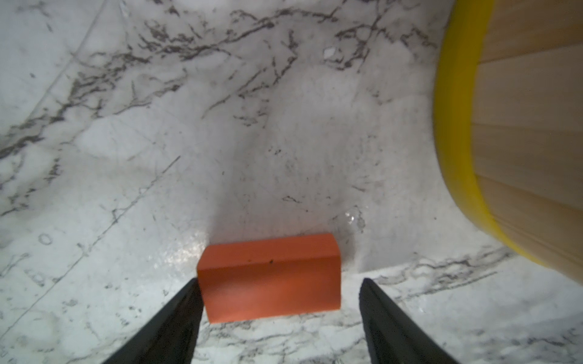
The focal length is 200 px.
Please tell me the depth of the orange block as seen from the camera.
[a] 70.8 centimeters
[b] 8.7 centimeters
[c] 17.4 centimeters
[d] 35.1 centimeters
[b]
How far sideways must you move the gripper to be aligned with the orange block?
0.3 centimeters to the left
